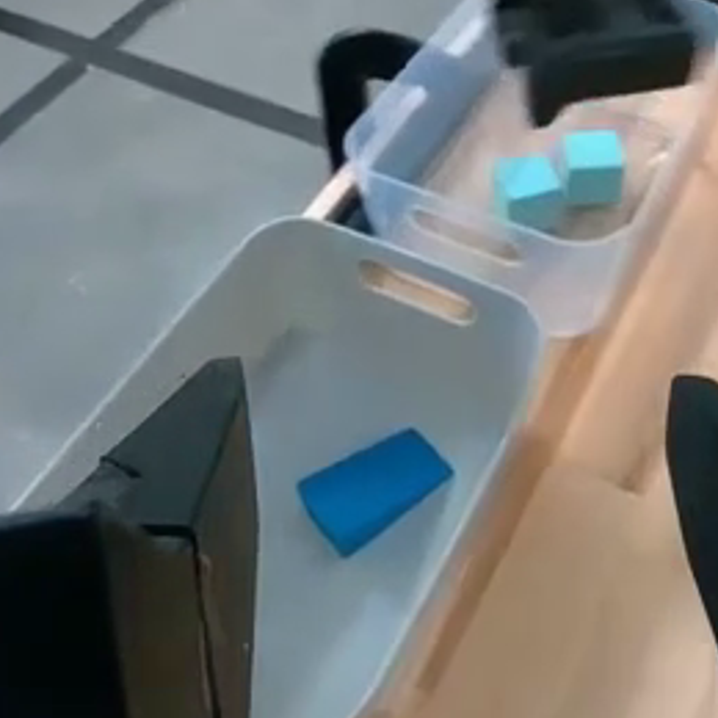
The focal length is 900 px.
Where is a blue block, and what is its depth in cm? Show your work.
Position in the image: (374, 484)
Endpoints: (315, 526), (430, 444)
Apparent span = sqrt((430 - 315)^2 + (526 - 444)^2) = 141 px
Actual span: about 6.2 cm
Depth = focal length * actual span / apparent span = 900 * 6.2 / 141 = 39.6 cm
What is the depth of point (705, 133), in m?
0.53
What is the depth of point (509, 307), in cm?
36.2
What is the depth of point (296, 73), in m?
1.93
